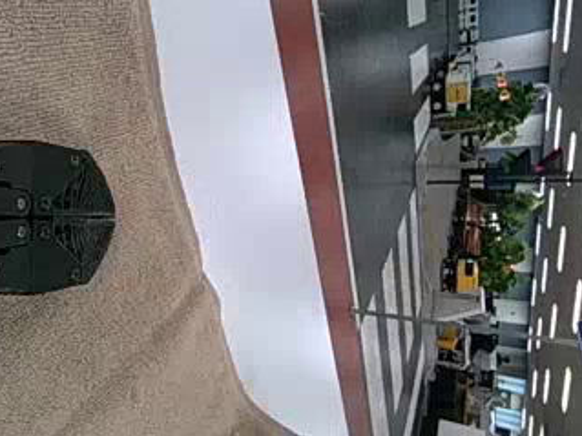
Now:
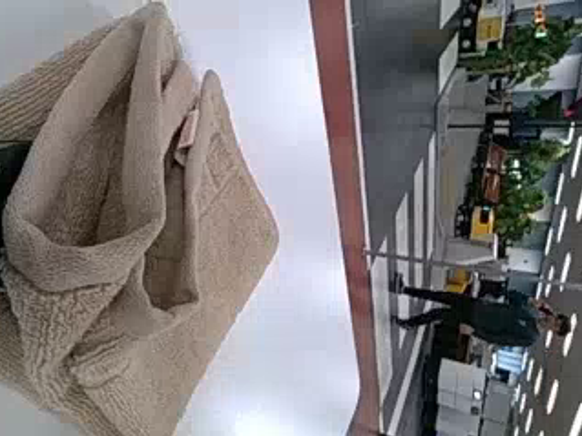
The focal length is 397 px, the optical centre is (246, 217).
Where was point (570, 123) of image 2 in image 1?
[540, 178]
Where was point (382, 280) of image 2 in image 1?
[372, 340]
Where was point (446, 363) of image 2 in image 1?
[444, 425]
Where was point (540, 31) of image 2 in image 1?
[504, 95]
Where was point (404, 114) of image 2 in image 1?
[384, 171]
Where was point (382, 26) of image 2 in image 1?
[358, 91]
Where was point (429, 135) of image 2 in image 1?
[410, 192]
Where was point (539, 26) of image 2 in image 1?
[502, 90]
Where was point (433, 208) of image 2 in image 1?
[418, 262]
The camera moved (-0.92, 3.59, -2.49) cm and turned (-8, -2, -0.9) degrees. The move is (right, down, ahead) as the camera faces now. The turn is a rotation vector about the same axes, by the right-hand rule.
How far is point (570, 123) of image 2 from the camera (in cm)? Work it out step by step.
Match in image 1: (540, 178)
Lens distortion: small
Without the rotation = (540, 178) rotated by (8, 2, 0.9) degrees = (570, 124)
Parallax in y = 124 - 123 = 1 px, too small to triangulate
Depth ≈ 526.1 cm
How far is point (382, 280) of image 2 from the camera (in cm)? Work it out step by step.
Match in image 1: (372, 340)
Lens distortion: small
Without the rotation = (372, 340) rotated by (8, 2, 0.9) degrees = (382, 284)
Parallax in y = 284 - 280 = 4 px, too small to triangulate
Depth ≈ 422.1 cm
